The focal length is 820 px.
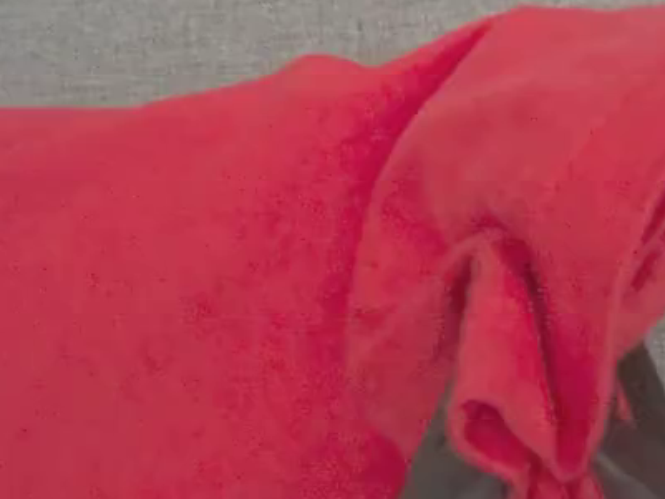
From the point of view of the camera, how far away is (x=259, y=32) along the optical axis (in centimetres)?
17.9

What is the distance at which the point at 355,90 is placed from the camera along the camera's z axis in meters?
0.16

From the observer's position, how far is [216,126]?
16.9 cm

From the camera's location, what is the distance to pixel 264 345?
159 mm

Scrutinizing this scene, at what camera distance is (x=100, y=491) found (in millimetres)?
166

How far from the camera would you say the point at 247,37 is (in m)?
0.18

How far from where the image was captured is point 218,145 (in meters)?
0.17

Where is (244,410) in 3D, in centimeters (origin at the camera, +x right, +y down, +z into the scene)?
(-1.5, 3.0, 15.9)

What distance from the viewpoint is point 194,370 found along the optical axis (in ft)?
0.54

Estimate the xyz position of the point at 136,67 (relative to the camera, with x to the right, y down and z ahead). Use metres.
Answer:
(-0.040, -0.039, 0.187)

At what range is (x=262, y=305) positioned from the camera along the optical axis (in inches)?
6.31

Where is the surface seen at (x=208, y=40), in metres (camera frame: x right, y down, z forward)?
(-0.025, -0.044, 0.182)
